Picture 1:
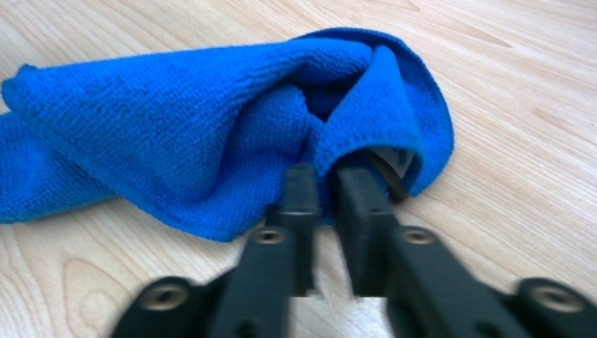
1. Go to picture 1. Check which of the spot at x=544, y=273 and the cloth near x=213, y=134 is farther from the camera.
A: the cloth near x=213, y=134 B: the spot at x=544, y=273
B: the spot at x=544, y=273
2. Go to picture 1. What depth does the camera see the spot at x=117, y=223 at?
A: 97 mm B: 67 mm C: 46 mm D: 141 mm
D: 141 mm
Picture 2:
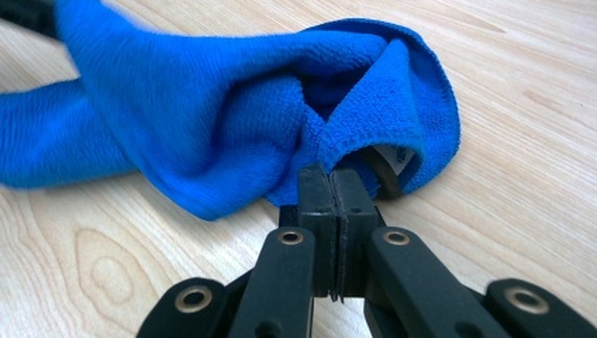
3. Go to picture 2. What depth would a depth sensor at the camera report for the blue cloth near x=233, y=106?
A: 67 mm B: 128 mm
B: 128 mm
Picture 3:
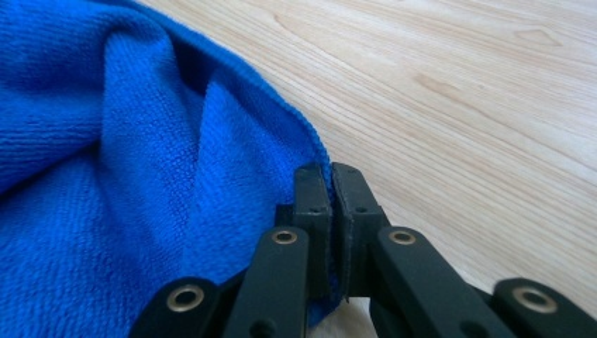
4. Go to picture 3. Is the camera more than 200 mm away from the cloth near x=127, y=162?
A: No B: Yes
A: No
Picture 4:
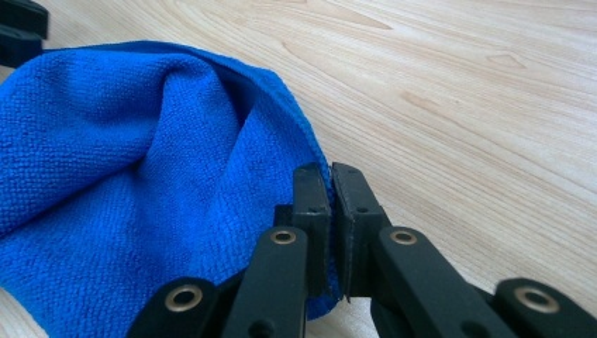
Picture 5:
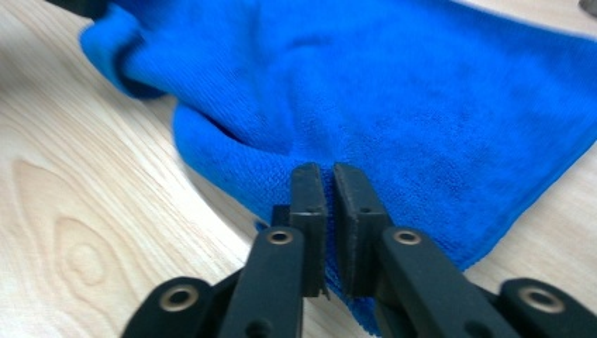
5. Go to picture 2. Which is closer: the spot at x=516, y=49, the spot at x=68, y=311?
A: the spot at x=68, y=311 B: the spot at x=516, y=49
A: the spot at x=68, y=311
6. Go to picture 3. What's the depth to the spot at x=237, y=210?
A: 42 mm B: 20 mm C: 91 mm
C: 91 mm
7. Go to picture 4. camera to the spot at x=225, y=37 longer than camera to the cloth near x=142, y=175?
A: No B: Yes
B: Yes
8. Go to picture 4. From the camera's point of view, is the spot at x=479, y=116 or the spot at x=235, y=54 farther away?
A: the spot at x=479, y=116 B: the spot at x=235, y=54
B: the spot at x=235, y=54
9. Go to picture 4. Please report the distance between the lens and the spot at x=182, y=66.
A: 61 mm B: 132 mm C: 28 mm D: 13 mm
B: 132 mm
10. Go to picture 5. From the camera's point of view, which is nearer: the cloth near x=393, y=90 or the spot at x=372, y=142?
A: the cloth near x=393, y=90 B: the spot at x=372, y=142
B: the spot at x=372, y=142
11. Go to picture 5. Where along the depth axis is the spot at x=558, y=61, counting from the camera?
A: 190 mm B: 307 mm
A: 190 mm
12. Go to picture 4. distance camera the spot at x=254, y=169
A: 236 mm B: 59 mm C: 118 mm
C: 118 mm
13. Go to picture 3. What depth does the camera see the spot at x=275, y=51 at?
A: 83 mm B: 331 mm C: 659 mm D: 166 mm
D: 166 mm
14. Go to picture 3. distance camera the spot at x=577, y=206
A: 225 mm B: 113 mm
B: 113 mm
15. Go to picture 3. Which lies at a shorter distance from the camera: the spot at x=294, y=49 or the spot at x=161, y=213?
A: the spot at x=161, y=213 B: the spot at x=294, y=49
A: the spot at x=161, y=213
